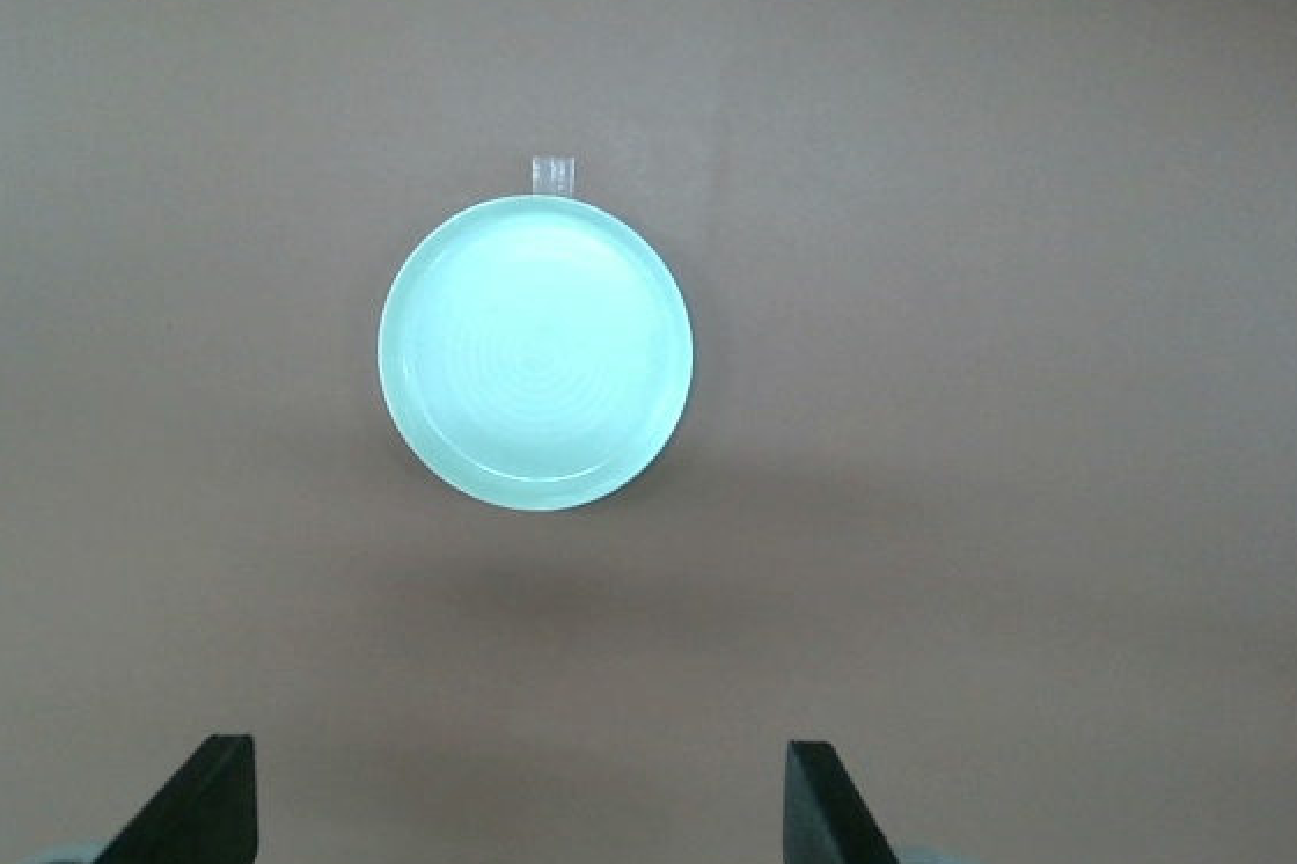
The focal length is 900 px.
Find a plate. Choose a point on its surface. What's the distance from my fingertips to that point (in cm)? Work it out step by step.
Where the fingertips would meet: pixel (522, 759), depth: about 16.4 cm
Plate: pixel (533, 346), depth: about 53.9 cm
Forward = object depth - fingertip depth = 53.9 - 16.4 = 37.5 cm
Right of the fingertips: about -1.7 cm
Down from the fingertips: about -10.6 cm
Total distance = sqrt(forward^2 + right^2 + down^2) = sqrt(37.5^2 + (-1.7)^2 + (-10.6)^2) = 39.0 cm
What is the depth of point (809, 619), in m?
0.558
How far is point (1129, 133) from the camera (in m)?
0.505
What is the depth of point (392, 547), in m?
0.566
